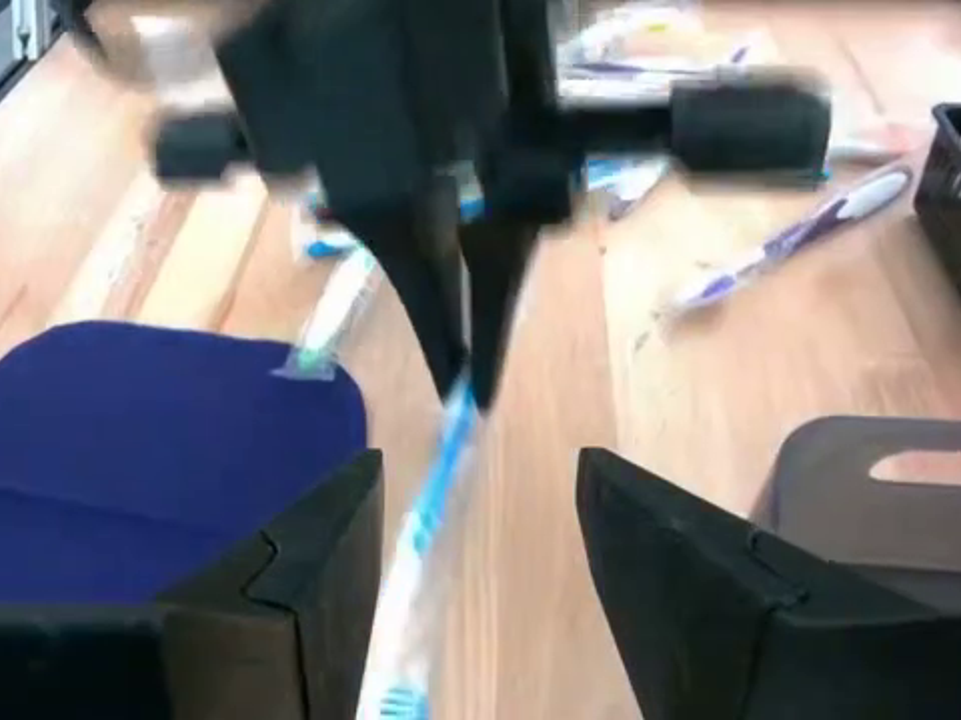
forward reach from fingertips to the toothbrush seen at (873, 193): 0.26 m.
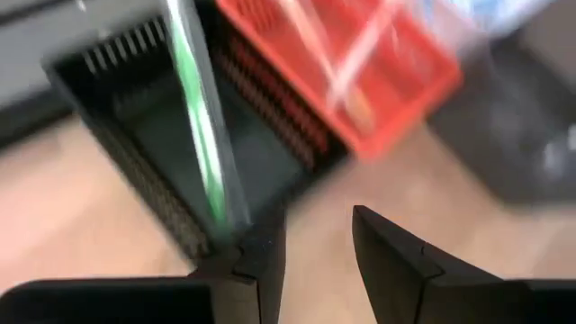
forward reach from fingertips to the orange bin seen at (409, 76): 0.15 m.
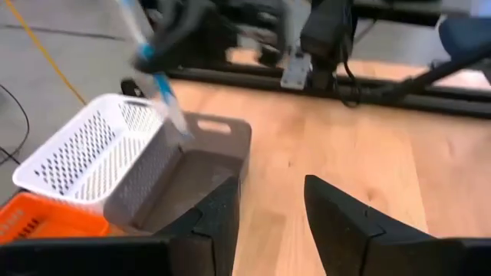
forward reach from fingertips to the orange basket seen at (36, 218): 0.19 m.
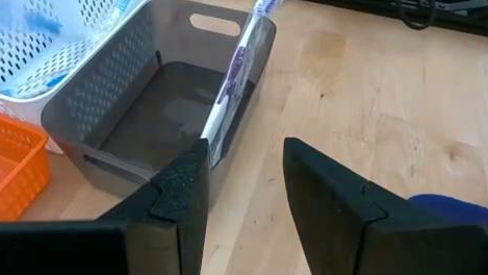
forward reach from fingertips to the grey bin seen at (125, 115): 0.22 m.
